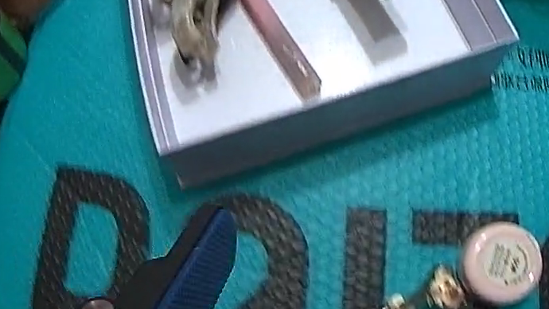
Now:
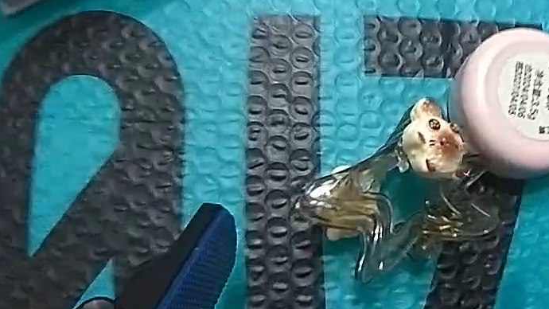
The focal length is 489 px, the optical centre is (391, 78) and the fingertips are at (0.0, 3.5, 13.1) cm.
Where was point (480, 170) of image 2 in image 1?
[472, 301]
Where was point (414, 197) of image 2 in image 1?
out of view
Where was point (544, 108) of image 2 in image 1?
[509, 270]
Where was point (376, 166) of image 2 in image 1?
[415, 299]
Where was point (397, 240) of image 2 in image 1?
out of view
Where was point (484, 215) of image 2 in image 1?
out of view
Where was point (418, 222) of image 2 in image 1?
out of view
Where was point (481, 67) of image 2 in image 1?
[476, 247]
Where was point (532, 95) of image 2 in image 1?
[503, 263]
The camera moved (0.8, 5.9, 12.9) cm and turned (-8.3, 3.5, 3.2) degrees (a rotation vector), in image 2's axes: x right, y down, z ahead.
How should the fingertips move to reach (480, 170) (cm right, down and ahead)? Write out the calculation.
In image 1: (472, 301)
Lens distortion: too large to triangulate
Depth by eye ≈ 15.6 cm
Right of the camera = (x - centre x) * depth / focal length = (480 - 391) * 15.6 / 489 = 2.8 cm
Down from the camera = (y - centre y) * depth / focal length = (170 - 78) * 15.6 / 489 = 2.9 cm
From the fingertips = (right, down, depth) - fingertips = (2.8, 2.9, 15.6) - (0.0, 3.5, 13.1) = (2.8, -0.6, 2.5) cm
Would the fingertips close on that exact spot? no
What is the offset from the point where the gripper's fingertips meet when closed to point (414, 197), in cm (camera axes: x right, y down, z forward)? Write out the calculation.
In image 1: out of view, so can't triangulate
Depth by eye ≈ 13.8 cm
Right of the camera = (x - centre x) * depth / focal length = (414 - 391) * 13.8 / 489 = 0.6 cm
Down from the camera = (y - centre y) * depth / focal length = (197 - 78) * 13.8 / 489 = 3.4 cm
From the fingertips = (right, down, depth) - fingertips = (0.6, 3.4, 13.8) - (0.0, 3.5, 13.1) = (0.6, -0.1, 0.7) cm
Would the fingertips close on that exact spot? maybe
